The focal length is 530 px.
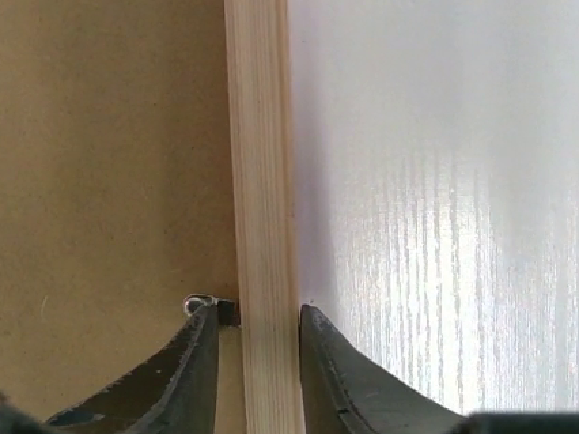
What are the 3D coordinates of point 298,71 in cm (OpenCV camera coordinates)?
(0.3, -4.2, 15.7)

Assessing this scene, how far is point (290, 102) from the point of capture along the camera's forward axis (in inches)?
5.34

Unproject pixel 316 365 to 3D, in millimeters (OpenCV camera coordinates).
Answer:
(5, 28, 100)

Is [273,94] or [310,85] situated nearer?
[273,94]

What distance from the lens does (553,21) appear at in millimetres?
155

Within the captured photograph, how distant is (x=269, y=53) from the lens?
0.133 meters

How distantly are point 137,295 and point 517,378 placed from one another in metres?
0.117

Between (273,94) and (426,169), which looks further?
(426,169)

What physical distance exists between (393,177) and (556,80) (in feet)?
0.173

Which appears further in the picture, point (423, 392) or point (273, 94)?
point (423, 392)

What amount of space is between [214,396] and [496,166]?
103 mm

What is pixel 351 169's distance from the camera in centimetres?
16.0

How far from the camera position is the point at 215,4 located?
147 millimetres

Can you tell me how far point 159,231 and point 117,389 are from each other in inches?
2.70

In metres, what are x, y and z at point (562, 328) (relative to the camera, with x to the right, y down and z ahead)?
(0.082, 0.034, 0.159)

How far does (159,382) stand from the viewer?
88 mm

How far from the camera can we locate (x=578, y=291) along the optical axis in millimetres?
158

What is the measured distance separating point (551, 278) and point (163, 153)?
0.119 meters

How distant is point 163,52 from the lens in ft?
0.487

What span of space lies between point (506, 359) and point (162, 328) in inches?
4.12

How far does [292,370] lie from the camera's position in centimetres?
13.2
